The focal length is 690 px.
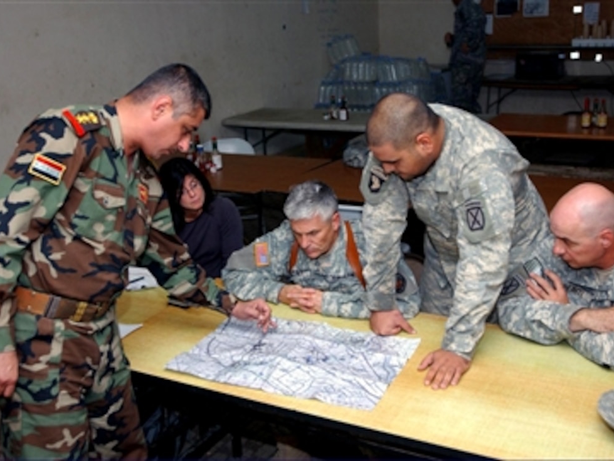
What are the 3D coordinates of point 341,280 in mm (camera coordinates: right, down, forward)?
(127, 183, 2538)

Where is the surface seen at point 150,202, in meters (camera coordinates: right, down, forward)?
(-0.46, -0.08, 2.04)

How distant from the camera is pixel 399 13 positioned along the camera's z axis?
10079 millimetres

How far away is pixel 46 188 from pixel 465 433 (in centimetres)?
116

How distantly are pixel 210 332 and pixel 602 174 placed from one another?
372cm

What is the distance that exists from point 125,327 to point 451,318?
111cm

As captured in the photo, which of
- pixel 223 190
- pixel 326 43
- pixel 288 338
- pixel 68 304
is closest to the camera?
pixel 68 304

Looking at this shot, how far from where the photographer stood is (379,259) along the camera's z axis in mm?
2281

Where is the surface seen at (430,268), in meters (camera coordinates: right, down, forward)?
(0.47, 0.14, 2.64)

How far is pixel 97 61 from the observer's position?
5.42m

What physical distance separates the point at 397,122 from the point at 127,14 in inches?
173

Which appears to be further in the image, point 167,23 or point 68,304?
point 167,23

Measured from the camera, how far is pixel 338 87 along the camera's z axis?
8309 mm

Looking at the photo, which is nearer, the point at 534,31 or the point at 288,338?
the point at 288,338

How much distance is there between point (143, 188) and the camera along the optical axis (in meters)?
1.97

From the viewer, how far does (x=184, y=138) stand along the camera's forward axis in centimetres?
181

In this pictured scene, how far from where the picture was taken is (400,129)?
6.22 feet

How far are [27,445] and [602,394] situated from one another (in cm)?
147

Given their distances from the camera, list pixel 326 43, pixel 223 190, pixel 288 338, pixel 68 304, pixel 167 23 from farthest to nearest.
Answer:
pixel 326 43, pixel 167 23, pixel 223 190, pixel 288 338, pixel 68 304

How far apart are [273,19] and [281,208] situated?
4.05 meters

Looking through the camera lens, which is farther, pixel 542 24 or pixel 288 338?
pixel 542 24

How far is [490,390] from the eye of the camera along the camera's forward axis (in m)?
1.83

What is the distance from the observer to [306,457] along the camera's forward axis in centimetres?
267
